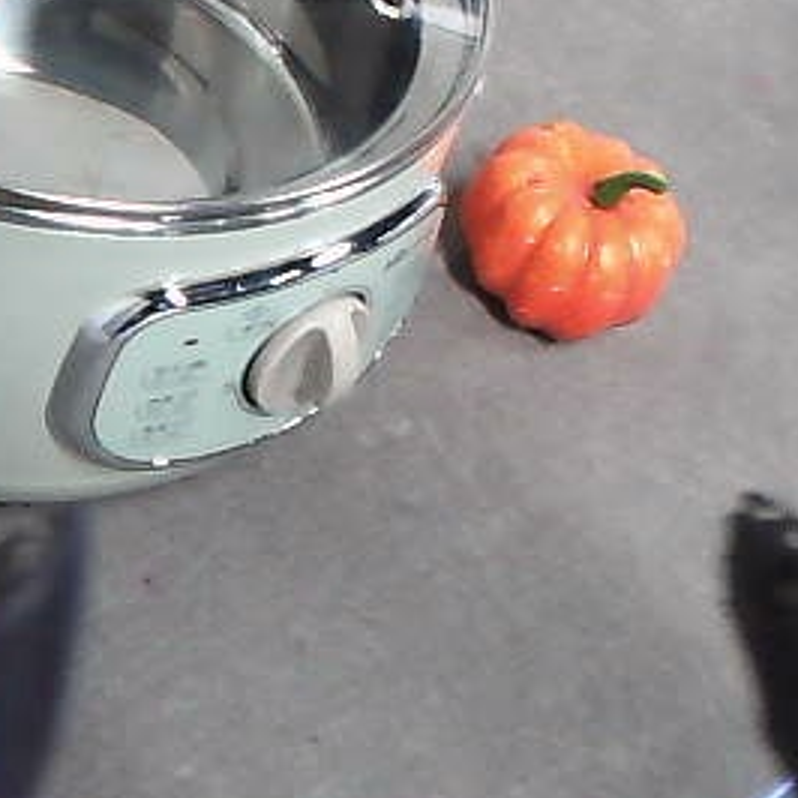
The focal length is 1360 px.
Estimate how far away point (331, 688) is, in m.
0.390
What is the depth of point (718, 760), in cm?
41.6
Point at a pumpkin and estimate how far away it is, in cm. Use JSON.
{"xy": [574, 220], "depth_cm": 48.7}
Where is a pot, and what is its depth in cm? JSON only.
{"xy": [13, 19], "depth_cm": 47.3}
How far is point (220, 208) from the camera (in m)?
0.311
